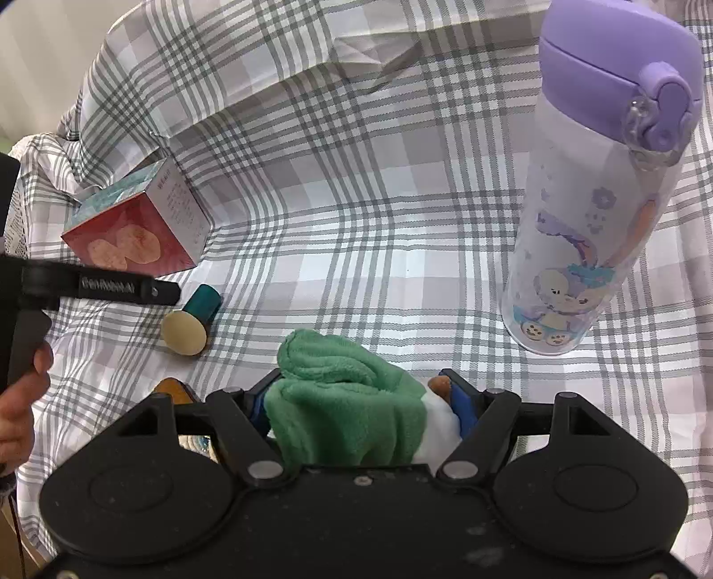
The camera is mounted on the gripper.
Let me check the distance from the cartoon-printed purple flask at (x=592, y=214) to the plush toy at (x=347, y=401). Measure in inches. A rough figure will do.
Approximately 4 inches.
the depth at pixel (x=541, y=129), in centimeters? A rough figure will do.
9 centimeters or so.
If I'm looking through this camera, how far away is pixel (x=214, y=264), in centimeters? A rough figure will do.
Roughly 28 centimeters.
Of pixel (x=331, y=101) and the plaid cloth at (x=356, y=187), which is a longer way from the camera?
The plaid cloth at (x=356, y=187) is more distant.
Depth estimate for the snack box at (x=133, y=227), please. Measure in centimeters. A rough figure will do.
The camera is 24 centimeters from the snack box at (x=133, y=227).
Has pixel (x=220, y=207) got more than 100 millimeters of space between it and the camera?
Yes.
